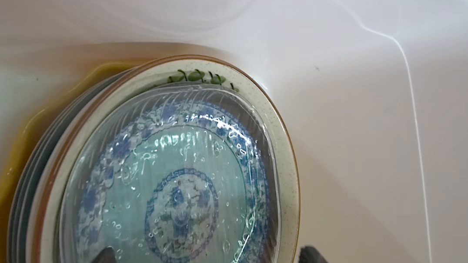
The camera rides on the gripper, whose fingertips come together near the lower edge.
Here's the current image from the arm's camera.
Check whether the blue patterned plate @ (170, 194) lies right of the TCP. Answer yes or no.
no
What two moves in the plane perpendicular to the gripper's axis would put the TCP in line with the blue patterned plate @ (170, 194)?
left by 1.0 in, down by 1.7 in
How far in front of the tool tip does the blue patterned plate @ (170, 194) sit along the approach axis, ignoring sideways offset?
roughly 2.8 in
